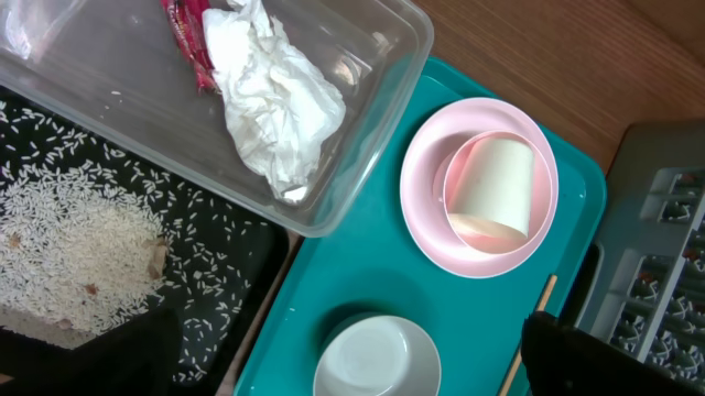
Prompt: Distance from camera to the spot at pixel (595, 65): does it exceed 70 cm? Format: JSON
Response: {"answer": false}

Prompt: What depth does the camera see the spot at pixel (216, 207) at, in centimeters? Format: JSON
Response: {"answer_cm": 32.2}

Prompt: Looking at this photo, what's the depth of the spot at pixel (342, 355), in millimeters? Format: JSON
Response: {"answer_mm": 355}

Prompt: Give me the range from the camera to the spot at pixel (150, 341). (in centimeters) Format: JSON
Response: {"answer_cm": 8.1}

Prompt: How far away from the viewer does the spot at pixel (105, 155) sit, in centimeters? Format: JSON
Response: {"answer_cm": 29.9}

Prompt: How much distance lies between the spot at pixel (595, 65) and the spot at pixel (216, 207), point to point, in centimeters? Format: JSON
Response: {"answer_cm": 46.1}

